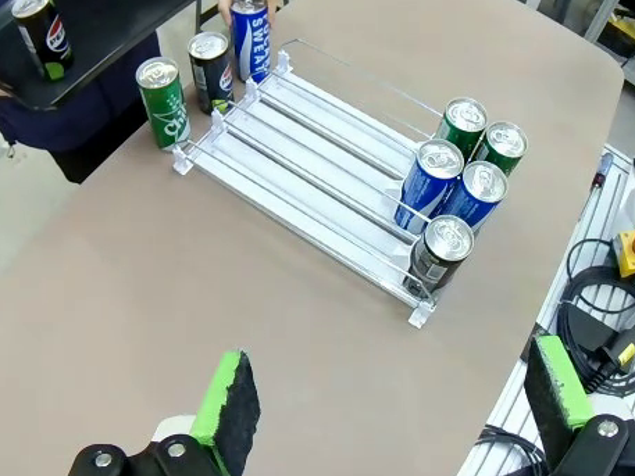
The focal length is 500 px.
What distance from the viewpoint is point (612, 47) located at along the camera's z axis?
2.044 metres

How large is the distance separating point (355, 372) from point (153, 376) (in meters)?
0.231

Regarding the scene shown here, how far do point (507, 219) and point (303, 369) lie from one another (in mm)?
346

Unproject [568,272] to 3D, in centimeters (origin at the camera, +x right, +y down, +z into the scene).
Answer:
(43.5, 6.1, 79.3)

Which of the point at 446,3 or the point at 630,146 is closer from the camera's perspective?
the point at 446,3

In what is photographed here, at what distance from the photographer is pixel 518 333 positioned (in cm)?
58.7

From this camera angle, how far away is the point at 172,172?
659mm

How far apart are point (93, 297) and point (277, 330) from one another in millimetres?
231

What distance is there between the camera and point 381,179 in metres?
0.668

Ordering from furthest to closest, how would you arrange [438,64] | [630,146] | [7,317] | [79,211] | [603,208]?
[630,146]
[603,208]
[438,64]
[79,211]
[7,317]

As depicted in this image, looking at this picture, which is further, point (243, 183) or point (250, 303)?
point (243, 183)

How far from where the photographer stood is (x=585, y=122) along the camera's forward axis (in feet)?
2.482

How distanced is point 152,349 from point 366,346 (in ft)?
0.819

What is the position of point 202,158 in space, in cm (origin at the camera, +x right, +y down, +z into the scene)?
(-15.8, -10.7, 66.6)

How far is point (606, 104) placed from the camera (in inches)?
30.85

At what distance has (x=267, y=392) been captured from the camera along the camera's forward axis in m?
0.542

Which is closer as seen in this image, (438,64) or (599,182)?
(438,64)

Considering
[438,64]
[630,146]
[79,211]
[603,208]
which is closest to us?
[79,211]

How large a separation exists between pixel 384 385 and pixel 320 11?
632 mm

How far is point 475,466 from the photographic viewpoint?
641mm

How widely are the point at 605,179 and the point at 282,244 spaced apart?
68.5 centimetres

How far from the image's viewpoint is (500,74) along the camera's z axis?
0.787 meters

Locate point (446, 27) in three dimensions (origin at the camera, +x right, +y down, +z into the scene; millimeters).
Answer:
(229, -384, 832)
